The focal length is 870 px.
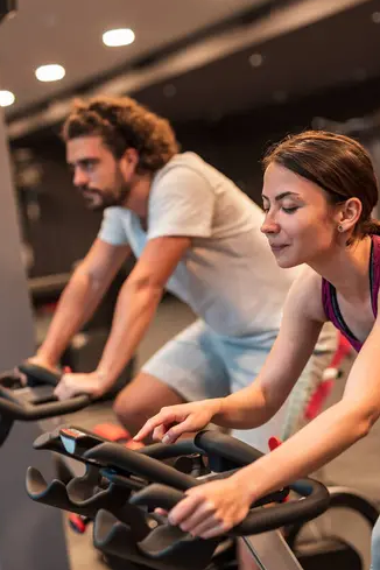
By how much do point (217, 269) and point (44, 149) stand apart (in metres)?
12.7

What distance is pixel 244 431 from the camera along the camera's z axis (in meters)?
2.37

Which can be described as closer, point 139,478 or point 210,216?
point 139,478

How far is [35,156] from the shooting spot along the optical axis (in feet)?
49.1

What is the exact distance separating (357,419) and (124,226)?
147cm

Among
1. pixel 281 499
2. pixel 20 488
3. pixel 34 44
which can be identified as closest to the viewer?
pixel 281 499

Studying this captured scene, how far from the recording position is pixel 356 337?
5.41 feet

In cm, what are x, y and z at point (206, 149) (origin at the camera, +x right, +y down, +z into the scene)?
(27, -214, 1378)

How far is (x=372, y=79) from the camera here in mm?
11055

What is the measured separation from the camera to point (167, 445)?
1.49 m

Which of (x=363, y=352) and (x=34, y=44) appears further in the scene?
(x=34, y=44)

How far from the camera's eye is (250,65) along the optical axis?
9.50m

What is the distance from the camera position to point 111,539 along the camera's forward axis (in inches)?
45.8

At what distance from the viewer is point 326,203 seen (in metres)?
1.50

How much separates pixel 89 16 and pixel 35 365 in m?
4.90

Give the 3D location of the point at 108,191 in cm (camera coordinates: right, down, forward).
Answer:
(-23, -26, 244)

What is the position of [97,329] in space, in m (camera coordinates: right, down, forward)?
(-0.62, 0.30, 5.90)

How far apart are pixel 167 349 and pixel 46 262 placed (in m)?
12.4

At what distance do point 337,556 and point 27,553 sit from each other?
0.96m

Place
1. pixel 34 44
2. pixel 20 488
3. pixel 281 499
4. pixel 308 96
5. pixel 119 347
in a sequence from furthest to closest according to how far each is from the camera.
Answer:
pixel 308 96 → pixel 34 44 → pixel 20 488 → pixel 119 347 → pixel 281 499

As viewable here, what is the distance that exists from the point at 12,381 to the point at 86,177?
0.61 metres

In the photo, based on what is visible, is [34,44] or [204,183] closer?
[204,183]

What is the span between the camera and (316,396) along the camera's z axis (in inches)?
115
